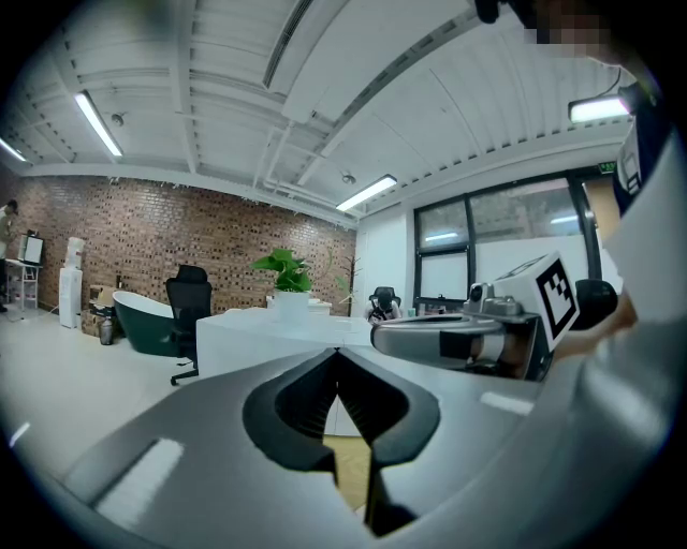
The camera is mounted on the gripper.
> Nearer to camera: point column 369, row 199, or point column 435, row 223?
Point column 435, row 223.
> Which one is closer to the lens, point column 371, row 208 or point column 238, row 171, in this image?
Point column 238, row 171.
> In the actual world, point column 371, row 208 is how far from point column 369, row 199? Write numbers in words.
Nineteen centimetres.
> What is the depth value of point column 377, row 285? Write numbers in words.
Three hundred two centimetres.
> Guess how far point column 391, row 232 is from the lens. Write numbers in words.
Two hundred ninety-one centimetres.
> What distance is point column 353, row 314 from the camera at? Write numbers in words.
Three hundred forty-five centimetres.
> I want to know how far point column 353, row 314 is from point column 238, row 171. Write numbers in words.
Three hundred fifty-nine centimetres.
